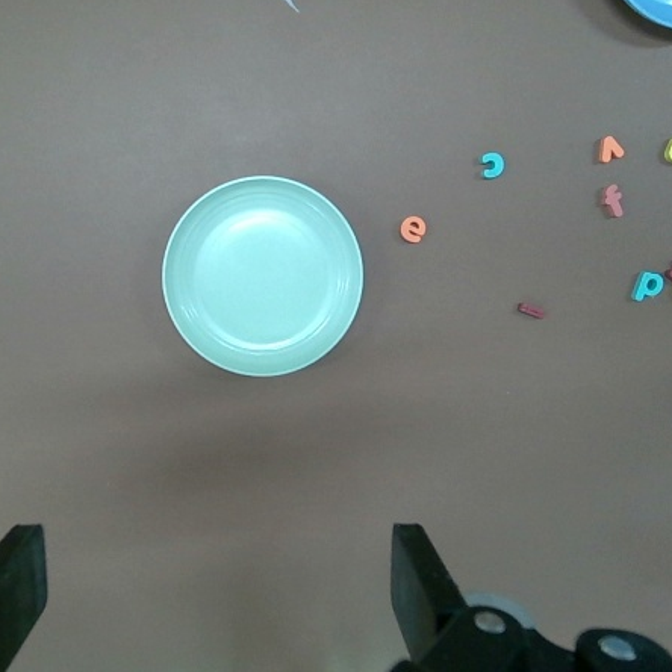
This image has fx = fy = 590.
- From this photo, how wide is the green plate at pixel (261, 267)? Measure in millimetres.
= 196
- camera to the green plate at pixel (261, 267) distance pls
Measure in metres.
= 0.595
